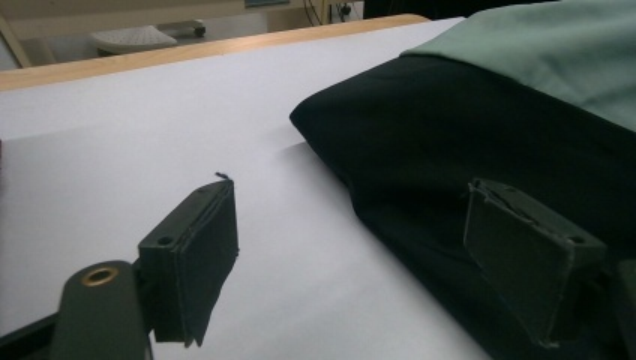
**Please report the distance between the lens and the black cloth seen at x=450, y=135.**
20.8 cm

**Please report the distance between the lens and the surface at x=438, y=251.**
17.5 cm

**Please report the distance between the lens and the surface at x=603, y=285.**
6.2 cm

**Please report the distance between the lens and the surface at x=320, y=291.**
16.4 cm

